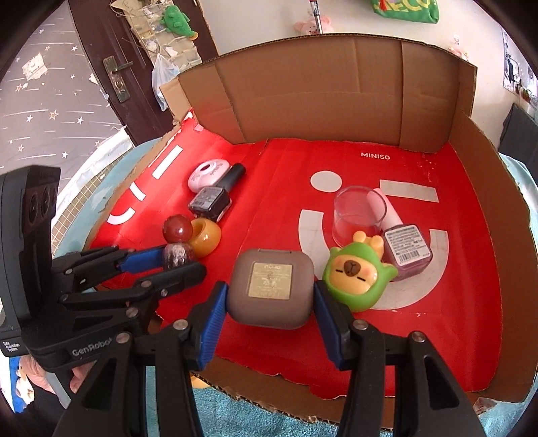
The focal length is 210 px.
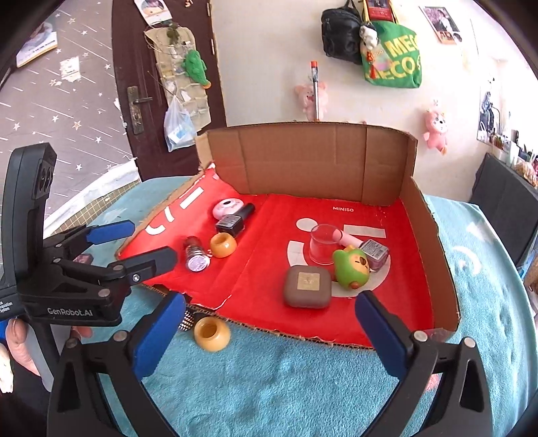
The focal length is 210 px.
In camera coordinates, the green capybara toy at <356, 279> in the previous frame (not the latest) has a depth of 0.103m.
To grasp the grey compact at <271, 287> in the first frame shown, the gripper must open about 0.046m.
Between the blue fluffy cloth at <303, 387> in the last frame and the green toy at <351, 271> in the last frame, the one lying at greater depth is the green toy.
